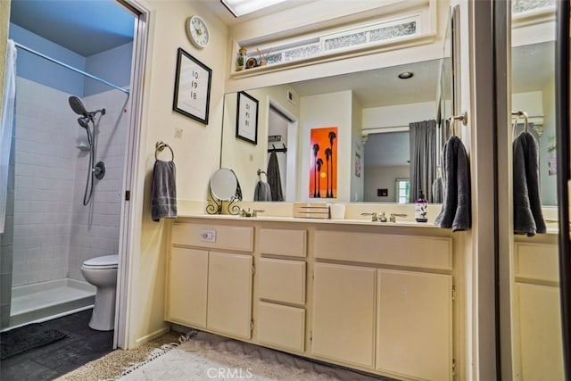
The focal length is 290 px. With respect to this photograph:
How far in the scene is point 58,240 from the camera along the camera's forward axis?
9.62 feet

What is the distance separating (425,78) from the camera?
1982 millimetres

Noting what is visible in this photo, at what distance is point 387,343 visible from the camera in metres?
1.41

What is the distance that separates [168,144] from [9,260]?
1.39m

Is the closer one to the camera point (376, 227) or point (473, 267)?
point (473, 267)

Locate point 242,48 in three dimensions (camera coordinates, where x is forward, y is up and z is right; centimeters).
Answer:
(264, 131, -40)

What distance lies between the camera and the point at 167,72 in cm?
205

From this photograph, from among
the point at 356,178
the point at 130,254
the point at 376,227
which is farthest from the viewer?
the point at 356,178

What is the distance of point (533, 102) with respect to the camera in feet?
2.59

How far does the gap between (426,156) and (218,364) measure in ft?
6.04

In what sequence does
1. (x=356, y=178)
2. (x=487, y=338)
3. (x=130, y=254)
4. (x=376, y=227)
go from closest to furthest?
(x=487, y=338) → (x=376, y=227) → (x=130, y=254) → (x=356, y=178)

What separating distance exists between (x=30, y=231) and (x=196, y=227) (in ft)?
6.56

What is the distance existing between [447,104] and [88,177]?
328 centimetres

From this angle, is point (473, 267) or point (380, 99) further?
point (380, 99)

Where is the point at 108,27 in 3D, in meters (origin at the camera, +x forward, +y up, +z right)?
(2.62, 1.50, -1.62)

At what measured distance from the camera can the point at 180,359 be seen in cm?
166

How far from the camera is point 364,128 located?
2.17m

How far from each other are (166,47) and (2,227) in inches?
59.3

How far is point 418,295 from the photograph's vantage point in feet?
4.50

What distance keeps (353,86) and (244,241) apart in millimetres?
1426

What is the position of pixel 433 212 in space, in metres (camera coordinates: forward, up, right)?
(1.82, -0.14, 0.94)

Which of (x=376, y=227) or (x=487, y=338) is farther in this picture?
(x=376, y=227)

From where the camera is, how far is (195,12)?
229 cm
